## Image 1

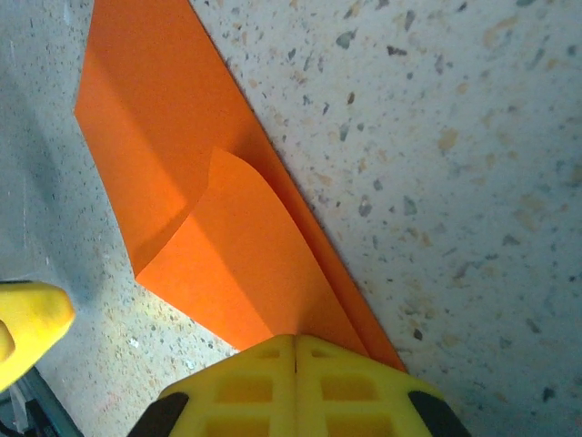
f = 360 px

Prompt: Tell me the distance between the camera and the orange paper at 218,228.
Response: 10.8 cm

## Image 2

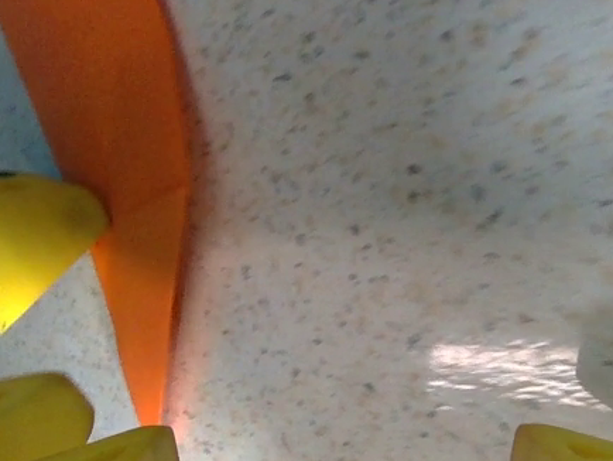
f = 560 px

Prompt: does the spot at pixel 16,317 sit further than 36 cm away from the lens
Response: no

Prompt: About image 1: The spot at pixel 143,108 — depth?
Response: 13.2 cm

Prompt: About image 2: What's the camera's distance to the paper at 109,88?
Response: 17.5 cm

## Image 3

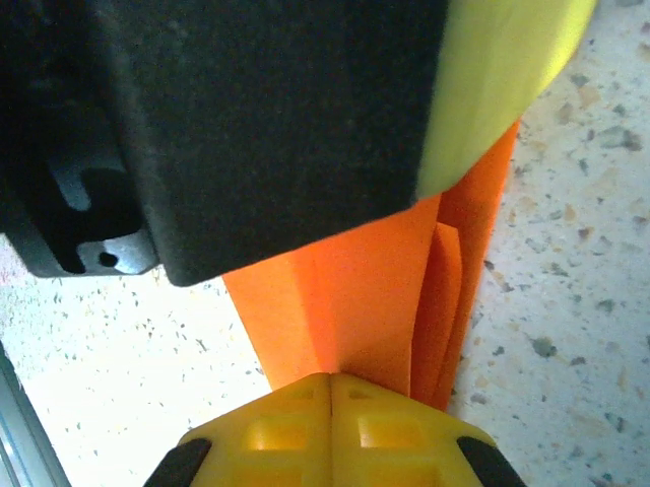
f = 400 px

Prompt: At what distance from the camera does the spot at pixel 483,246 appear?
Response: 7.4 cm

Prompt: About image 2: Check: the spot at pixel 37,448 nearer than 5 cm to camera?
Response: no

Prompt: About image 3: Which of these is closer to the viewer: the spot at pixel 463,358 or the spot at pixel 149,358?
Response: the spot at pixel 463,358

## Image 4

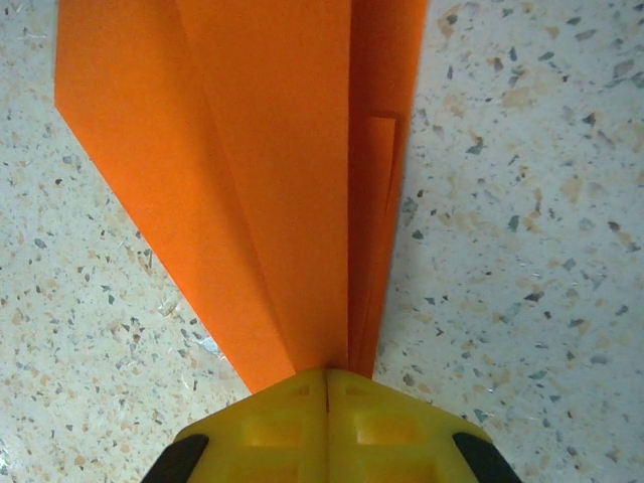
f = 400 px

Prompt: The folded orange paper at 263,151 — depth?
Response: 8.9 cm

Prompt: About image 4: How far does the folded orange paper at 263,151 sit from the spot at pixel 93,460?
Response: 10.8 cm

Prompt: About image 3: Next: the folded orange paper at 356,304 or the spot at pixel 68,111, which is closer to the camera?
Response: the spot at pixel 68,111

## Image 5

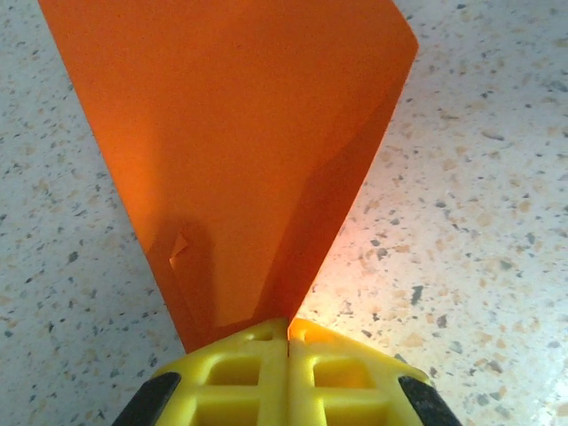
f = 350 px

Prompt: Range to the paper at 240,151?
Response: 10.8 cm

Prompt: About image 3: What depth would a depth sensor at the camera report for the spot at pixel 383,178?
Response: 4.6 cm

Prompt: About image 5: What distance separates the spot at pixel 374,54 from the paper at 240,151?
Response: 5.8 cm

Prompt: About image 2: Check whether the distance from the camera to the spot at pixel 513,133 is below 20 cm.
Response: yes

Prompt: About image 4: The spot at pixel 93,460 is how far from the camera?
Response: 11.9 cm

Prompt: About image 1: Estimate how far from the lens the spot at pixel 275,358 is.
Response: 7.7 cm

